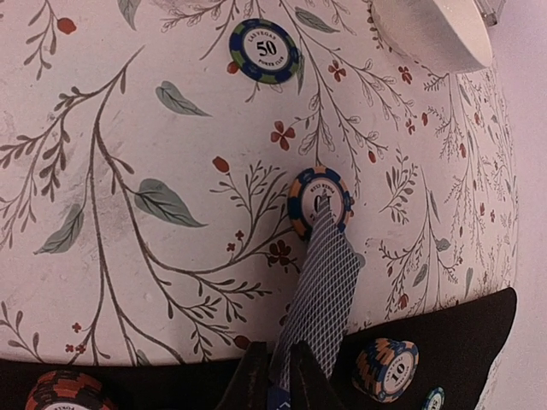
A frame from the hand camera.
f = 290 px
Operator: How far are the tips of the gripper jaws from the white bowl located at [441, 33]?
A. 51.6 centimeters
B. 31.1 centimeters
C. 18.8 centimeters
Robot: C. 18.8 centimeters
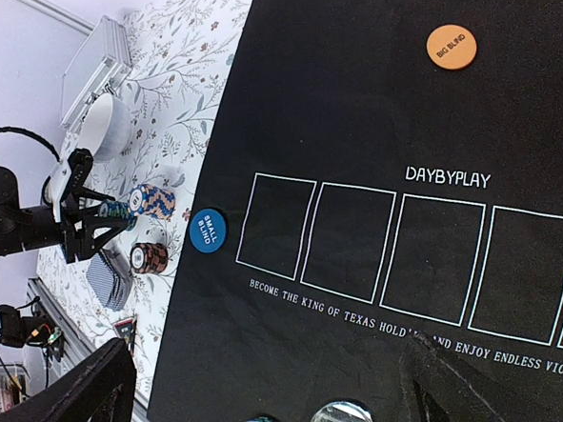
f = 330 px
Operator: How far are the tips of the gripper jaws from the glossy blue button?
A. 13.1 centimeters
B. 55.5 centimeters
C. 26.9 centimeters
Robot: C. 26.9 centimeters
